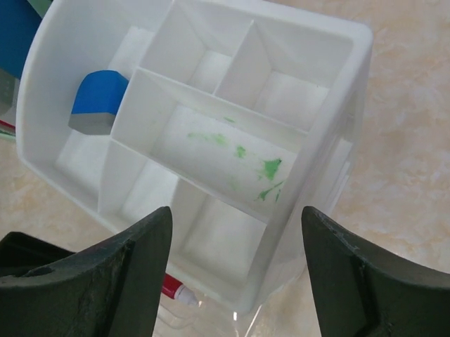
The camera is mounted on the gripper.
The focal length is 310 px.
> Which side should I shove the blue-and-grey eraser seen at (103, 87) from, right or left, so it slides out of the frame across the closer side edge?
right
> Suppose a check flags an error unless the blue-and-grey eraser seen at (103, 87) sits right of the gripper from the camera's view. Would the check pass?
no
